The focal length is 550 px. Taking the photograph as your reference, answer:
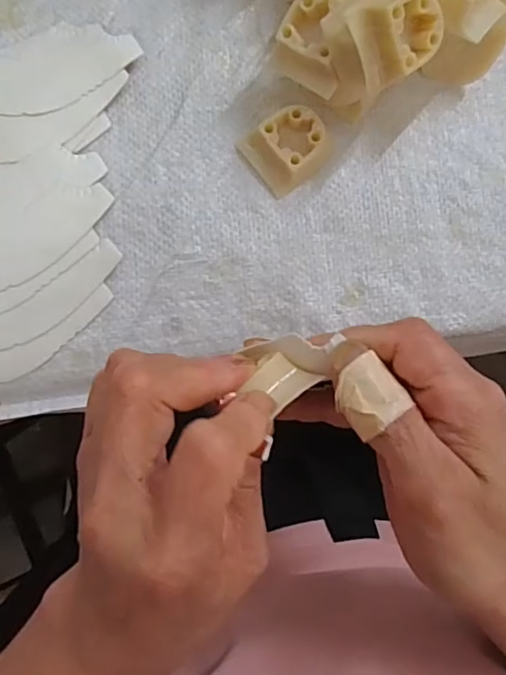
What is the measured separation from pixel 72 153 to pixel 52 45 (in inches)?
2.38

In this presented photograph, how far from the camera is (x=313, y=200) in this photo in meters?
0.289

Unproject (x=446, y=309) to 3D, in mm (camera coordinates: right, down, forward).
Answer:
(105, -15, 291)

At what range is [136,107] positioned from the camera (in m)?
0.286

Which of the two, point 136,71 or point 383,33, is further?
point 136,71

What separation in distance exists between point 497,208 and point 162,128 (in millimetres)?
189

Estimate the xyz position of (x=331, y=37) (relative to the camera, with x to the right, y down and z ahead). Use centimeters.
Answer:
(3.6, -13.6, 23.5)

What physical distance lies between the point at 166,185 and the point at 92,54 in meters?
0.080

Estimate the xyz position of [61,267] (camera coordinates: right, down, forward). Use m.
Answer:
(-0.095, -0.036, 0.276)

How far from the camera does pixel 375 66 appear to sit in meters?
0.233

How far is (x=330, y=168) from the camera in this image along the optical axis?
290 mm

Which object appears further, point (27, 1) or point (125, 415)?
point (27, 1)

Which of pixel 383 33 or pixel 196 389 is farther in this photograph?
pixel 383 33

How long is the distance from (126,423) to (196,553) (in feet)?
0.137

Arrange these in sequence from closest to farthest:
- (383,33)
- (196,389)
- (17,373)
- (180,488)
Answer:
(180,488)
(196,389)
(383,33)
(17,373)

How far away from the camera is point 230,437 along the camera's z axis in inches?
6.24

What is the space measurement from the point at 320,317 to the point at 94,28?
0.197 metres

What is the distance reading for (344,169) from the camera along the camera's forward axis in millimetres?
291

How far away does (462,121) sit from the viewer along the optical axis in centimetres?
29.6

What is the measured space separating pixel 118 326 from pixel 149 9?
17.4cm

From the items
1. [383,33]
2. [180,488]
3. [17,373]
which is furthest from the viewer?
[17,373]

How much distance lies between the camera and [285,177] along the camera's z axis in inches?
11.18

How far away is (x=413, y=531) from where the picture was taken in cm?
18.4
